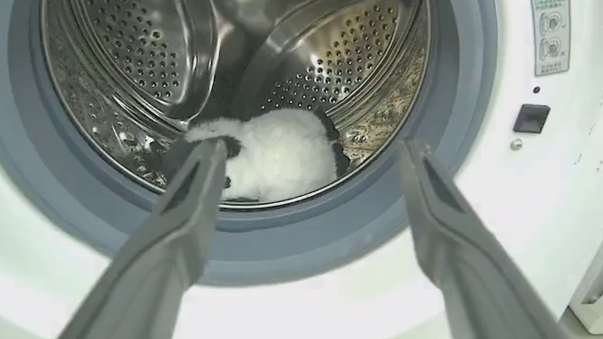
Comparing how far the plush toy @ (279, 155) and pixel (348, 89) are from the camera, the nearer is the plush toy @ (279, 155).
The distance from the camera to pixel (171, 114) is 71cm.
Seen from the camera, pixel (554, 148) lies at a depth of 33cm.
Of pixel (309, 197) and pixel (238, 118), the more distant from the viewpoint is pixel (238, 118).
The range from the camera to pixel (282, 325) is 41cm.
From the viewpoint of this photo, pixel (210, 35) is 66cm away.
